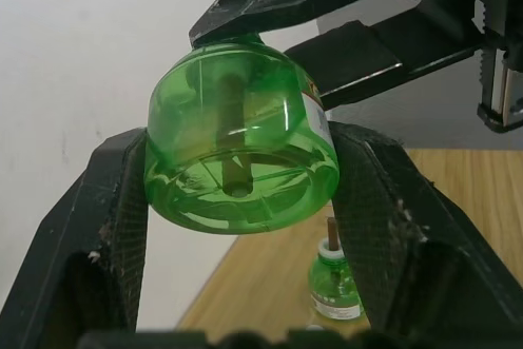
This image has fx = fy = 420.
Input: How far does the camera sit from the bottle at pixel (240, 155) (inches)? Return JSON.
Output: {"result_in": 3.2}
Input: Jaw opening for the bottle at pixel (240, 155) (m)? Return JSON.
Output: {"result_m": 0.040}
